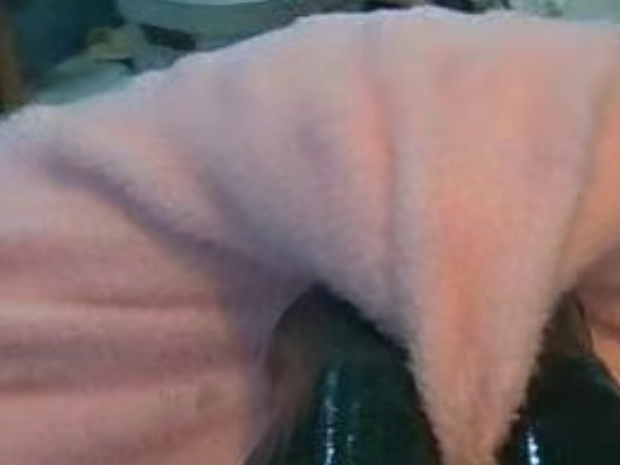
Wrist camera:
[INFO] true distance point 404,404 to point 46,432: 57 mm.
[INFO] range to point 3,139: 127 mm.
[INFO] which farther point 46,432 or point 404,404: Point 46,432.
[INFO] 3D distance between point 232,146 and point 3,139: 41 mm.
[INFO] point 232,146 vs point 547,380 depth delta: 32 mm.
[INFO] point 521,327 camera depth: 72 mm.
